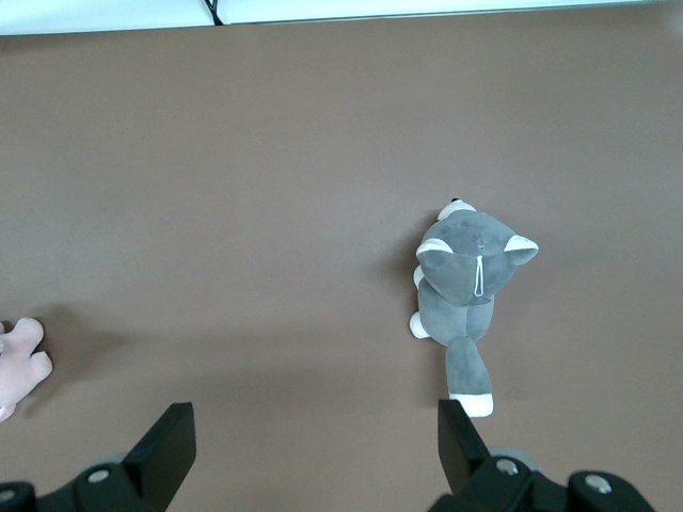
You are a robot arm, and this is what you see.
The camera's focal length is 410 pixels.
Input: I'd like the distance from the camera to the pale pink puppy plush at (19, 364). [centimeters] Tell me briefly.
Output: Roughly 56.7 cm from the viewpoint.
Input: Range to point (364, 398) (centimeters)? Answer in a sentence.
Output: It's roughly 61.7 cm from the lens.
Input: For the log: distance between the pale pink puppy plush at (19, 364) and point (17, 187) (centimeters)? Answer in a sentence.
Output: It's about 26.5 cm.
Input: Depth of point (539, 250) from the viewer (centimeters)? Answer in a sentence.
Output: Point (539, 250) sits about 62.1 cm away.
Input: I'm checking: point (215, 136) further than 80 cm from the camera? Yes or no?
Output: no
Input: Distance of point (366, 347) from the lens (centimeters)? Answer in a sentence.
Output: It's 61.8 cm away.
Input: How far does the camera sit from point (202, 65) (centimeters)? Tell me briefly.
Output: Somewhere near 62.6 cm.
